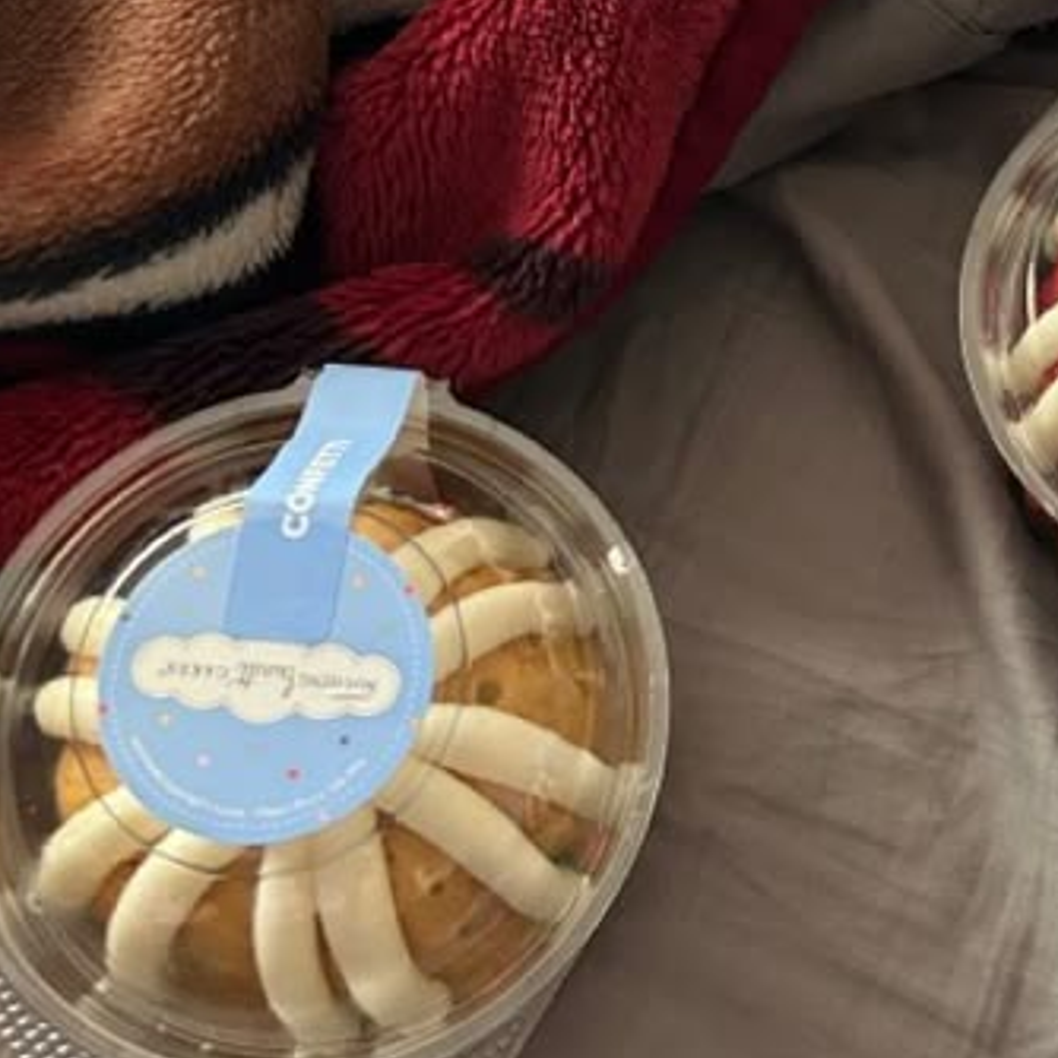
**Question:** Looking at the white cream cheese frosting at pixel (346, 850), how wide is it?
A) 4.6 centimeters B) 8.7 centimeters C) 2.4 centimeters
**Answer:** B

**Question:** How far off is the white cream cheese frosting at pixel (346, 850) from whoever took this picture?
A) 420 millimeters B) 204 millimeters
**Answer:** A

